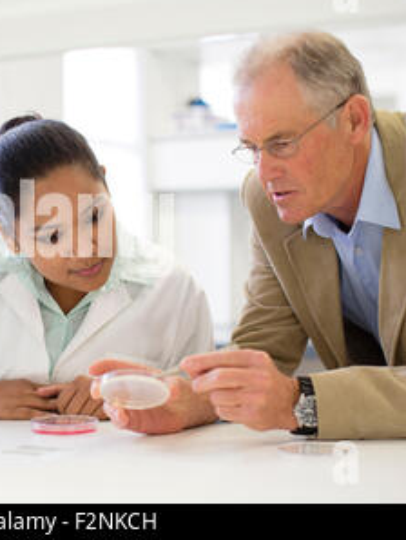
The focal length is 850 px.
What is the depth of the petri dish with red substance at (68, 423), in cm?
139.1
